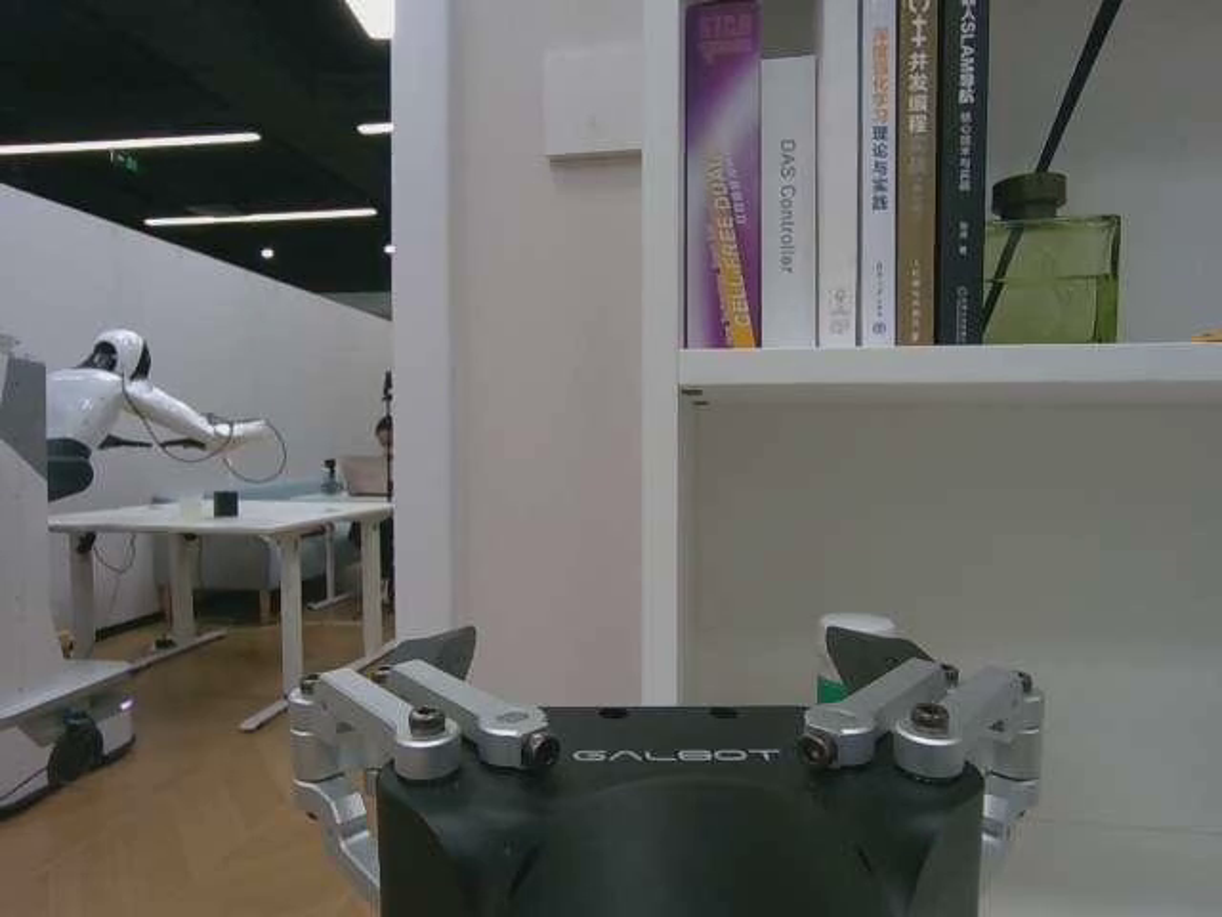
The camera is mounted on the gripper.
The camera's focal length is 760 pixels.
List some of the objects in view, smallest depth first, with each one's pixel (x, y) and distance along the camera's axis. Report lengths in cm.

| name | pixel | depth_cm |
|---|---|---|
| black book | [967, 146] | 39.7 |
| brown book | [923, 251] | 40.3 |
| white book | [839, 41] | 40.5 |
| white book | [877, 276] | 40.7 |
| white book | [789, 293] | 42.0 |
| purple book | [722, 39] | 42.1 |
| green glass bottle | [1051, 277] | 44.6 |
| white wall box | [592, 94] | 61.9 |
| small black box | [226, 503] | 292.4 |
| laptop | [363, 476] | 434.7 |

